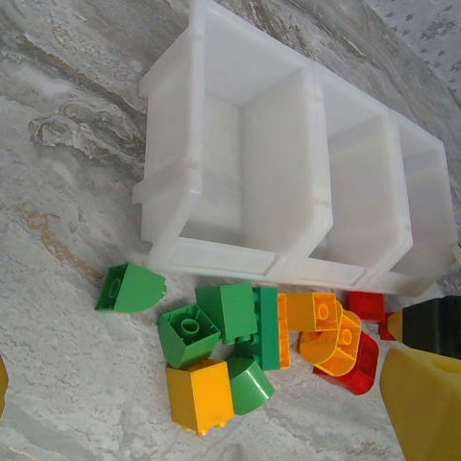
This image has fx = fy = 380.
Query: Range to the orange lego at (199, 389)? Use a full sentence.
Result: The depth of the orange lego at (199, 389) is 24.8 cm.
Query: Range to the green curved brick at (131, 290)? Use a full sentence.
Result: The depth of the green curved brick at (131, 290) is 23.4 cm.
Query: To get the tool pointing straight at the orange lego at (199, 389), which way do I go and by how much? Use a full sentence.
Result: The in-plane displacement between the gripper axis and the orange lego at (199, 389) amounts to 0.6 cm right and 12.9 cm down.
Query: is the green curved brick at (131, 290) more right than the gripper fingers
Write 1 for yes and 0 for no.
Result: 0
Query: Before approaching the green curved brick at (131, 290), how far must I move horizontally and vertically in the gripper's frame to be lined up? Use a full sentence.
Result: To line the gripper up with the green curved brick at (131, 290) in its own frame, it should move 3.7 cm left and 6.2 cm down.
